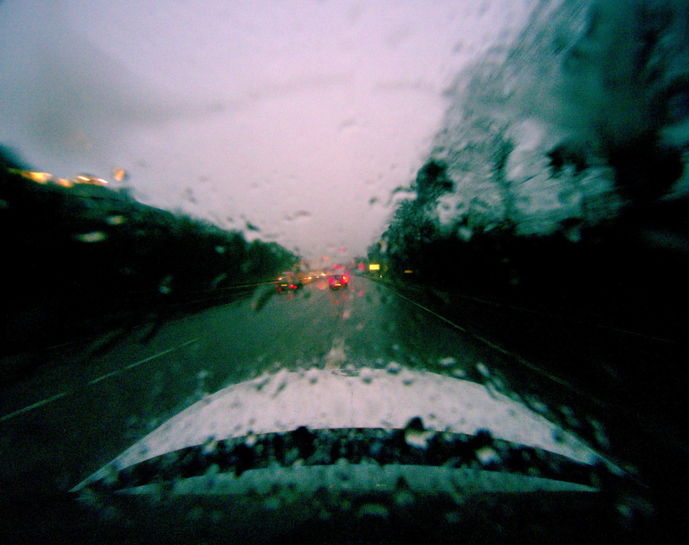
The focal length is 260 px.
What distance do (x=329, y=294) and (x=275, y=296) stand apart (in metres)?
4.64

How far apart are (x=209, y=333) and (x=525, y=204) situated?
16.0m

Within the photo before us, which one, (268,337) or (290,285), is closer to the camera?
(268,337)

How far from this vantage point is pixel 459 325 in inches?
289

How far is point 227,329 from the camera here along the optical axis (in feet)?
25.0

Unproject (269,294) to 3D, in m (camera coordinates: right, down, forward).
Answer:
(-6.24, 1.85, 20.15)

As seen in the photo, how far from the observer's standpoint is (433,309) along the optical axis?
10.9 meters

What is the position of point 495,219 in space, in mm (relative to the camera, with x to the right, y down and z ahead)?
(8776, -3075, 15516)

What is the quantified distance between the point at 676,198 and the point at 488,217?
25.8 ft

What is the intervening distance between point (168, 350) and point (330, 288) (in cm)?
1696

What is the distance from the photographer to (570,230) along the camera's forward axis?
1230 cm

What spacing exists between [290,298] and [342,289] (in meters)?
4.59

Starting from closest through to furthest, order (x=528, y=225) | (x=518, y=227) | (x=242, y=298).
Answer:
(x=528, y=225) → (x=518, y=227) → (x=242, y=298)

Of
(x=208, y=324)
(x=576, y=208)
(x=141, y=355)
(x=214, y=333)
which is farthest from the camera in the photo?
(x=576, y=208)

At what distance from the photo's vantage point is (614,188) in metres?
12.1

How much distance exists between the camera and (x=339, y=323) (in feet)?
25.4

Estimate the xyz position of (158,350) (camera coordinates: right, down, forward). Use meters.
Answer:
(-4.23, 1.72, 5.70)

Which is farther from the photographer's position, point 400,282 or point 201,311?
point 400,282

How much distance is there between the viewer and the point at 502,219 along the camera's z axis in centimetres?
1535

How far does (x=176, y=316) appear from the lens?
11560mm

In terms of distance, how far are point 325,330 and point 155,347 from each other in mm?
3959

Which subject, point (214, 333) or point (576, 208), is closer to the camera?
point (214, 333)

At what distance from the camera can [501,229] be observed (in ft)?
59.0
